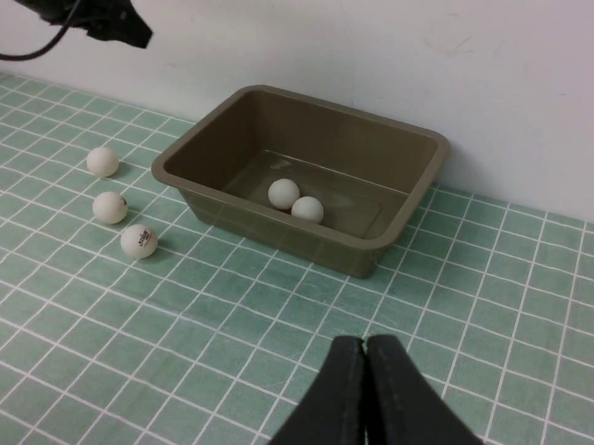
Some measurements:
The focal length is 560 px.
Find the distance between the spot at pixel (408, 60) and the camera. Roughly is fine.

66 centimeters

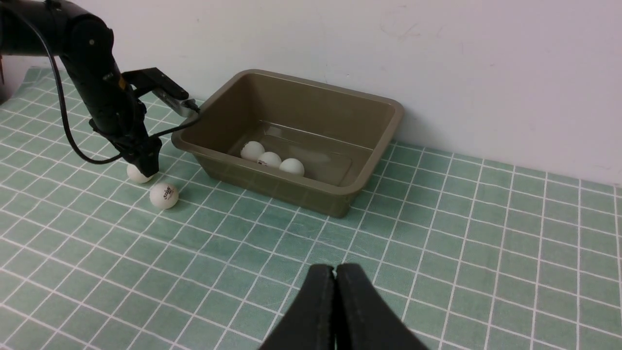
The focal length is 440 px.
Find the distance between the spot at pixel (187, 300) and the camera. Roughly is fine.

57 centimeters

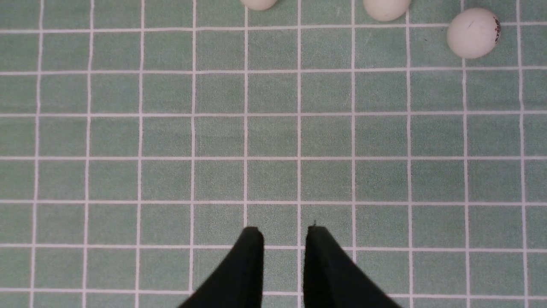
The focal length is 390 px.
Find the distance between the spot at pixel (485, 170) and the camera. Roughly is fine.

33 centimeters

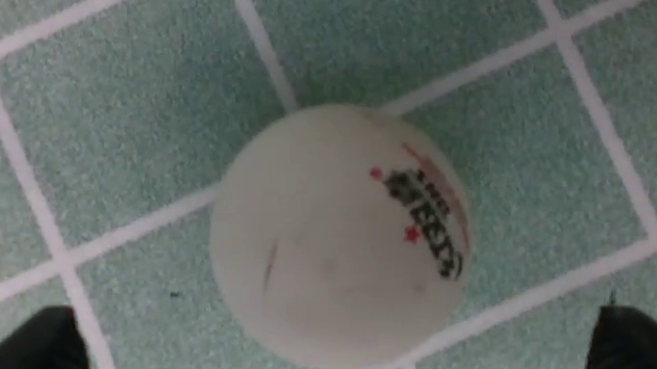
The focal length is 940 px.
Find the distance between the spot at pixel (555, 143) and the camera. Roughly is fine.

16 centimeters

